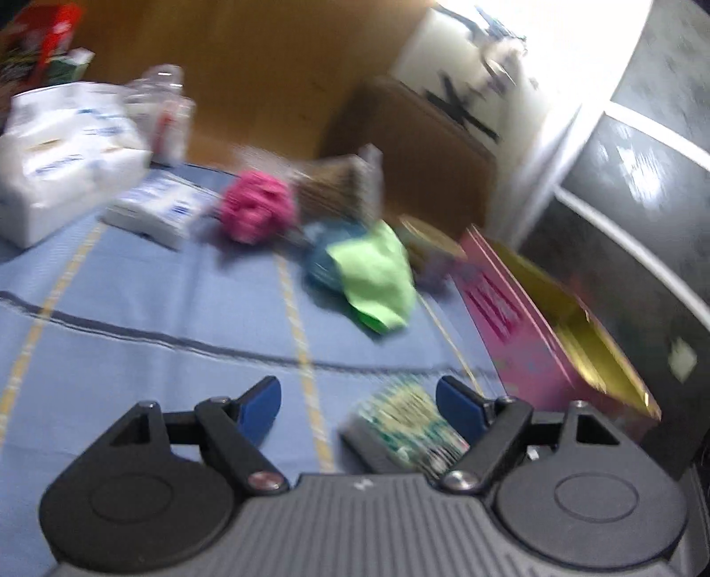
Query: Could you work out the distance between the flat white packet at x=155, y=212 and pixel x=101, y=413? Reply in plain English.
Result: About 15.7 centimetres, straight-line.
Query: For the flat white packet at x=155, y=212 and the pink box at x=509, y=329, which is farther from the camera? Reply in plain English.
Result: Probably the pink box.
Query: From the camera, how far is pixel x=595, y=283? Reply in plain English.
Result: The depth is 55.8 centimetres.
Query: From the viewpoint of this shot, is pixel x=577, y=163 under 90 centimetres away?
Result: Yep
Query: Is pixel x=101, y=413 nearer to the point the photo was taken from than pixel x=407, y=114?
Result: Yep
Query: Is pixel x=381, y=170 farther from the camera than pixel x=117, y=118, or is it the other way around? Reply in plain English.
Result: It would be pixel x=381, y=170.
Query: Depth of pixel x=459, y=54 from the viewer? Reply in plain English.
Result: I'd estimate 44.6 centimetres.
